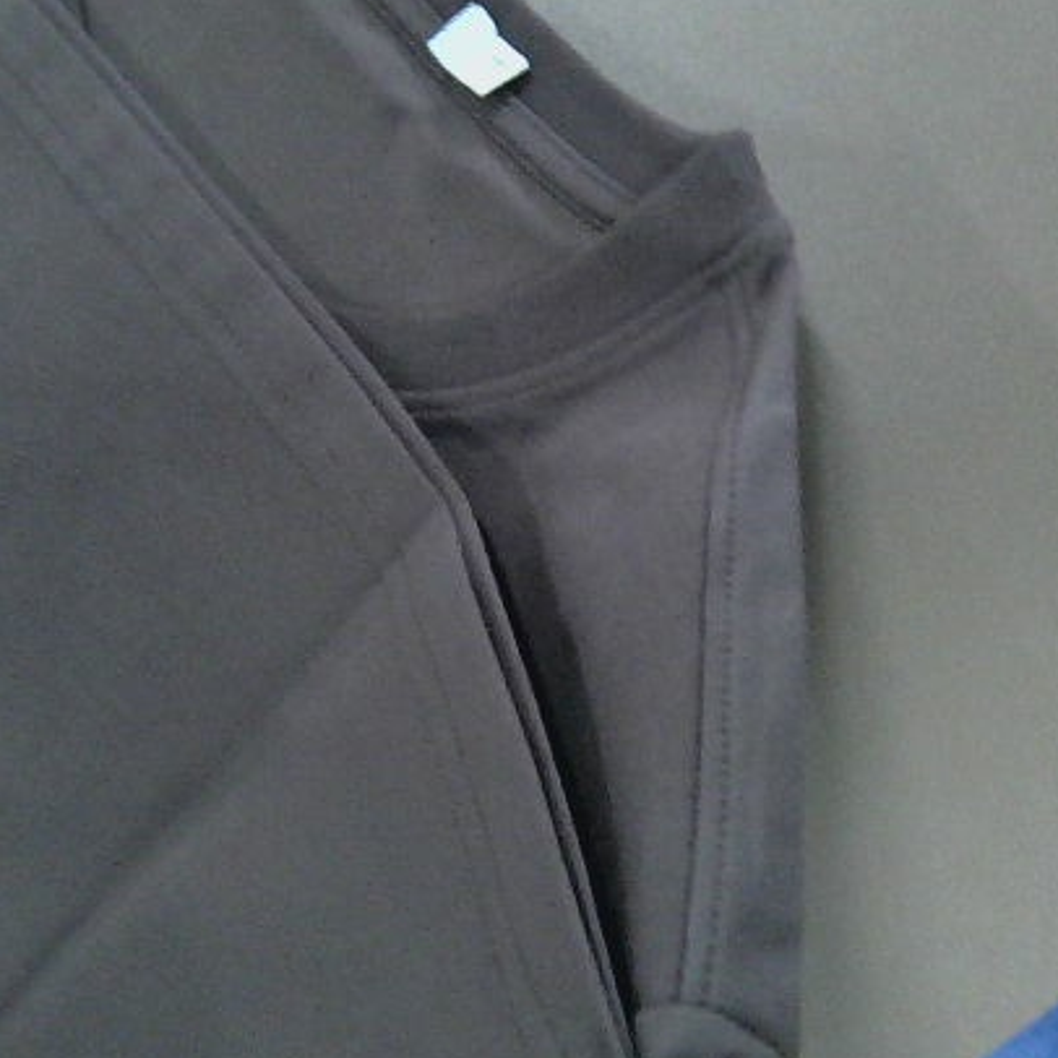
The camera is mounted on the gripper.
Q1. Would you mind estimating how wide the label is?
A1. 0.013 metres

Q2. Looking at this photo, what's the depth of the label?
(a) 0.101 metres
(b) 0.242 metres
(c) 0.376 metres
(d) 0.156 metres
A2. (b) 0.242 metres

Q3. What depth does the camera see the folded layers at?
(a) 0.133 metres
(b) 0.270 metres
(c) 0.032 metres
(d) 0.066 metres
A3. (b) 0.270 metres

